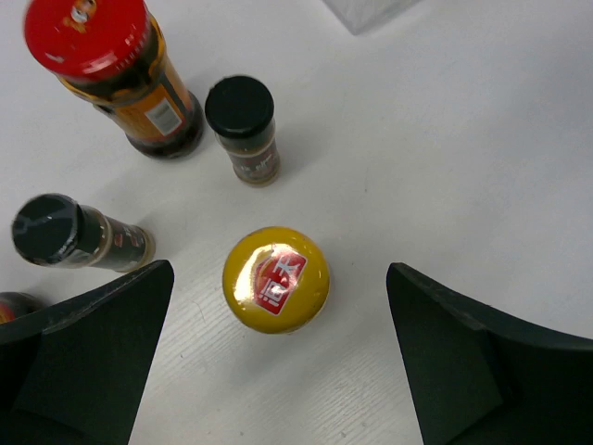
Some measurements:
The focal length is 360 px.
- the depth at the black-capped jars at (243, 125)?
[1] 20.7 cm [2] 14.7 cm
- 1
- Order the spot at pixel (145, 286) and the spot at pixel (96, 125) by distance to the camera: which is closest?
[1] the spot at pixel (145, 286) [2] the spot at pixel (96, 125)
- 1
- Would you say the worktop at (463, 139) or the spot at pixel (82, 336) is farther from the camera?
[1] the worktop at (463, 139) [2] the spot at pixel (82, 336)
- 1
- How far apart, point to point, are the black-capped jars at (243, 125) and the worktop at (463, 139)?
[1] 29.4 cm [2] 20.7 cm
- 2
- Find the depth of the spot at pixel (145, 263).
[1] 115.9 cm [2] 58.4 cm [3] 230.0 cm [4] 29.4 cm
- 4
